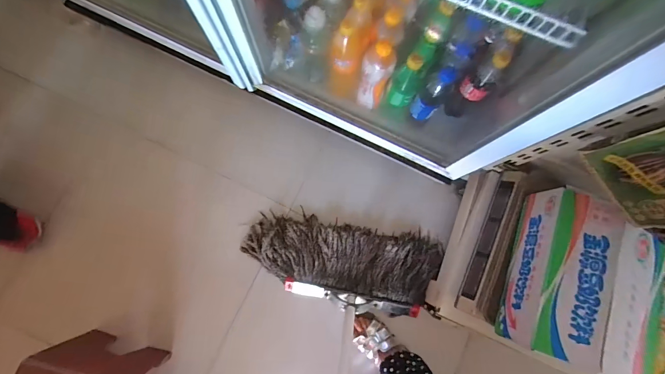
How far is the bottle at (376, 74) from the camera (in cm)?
70.7
